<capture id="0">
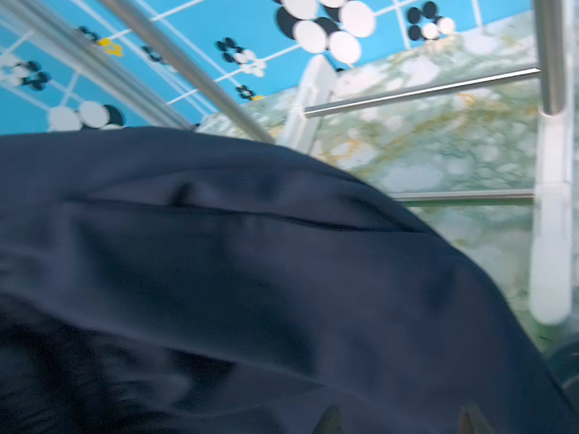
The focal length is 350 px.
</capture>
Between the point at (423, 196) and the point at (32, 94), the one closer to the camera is the point at (423, 196).
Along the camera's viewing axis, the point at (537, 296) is 9.2 in out.
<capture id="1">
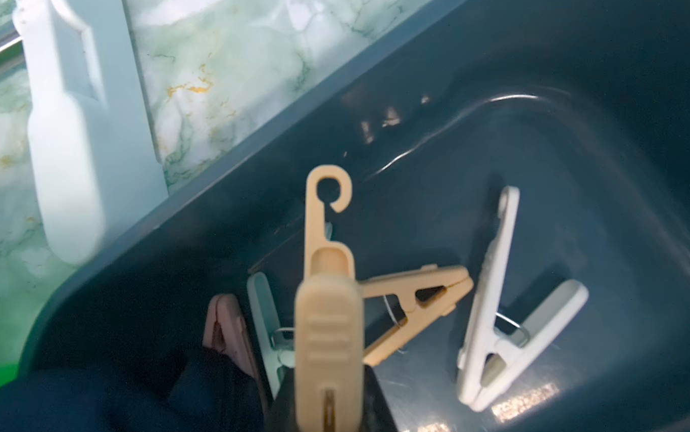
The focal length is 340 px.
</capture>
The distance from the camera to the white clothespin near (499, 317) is 5.6 in.
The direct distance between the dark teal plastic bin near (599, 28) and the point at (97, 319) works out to 7.7 in.
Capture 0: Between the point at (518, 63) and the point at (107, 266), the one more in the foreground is the point at (107, 266).
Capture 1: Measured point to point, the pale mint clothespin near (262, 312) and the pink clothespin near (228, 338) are 0.7 in apart.
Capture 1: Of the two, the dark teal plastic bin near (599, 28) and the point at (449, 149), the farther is the point at (449, 149).
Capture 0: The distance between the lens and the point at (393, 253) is 5.9 in.
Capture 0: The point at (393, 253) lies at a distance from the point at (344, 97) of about 19.3 in.
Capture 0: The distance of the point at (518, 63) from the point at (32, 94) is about 32.2 in.
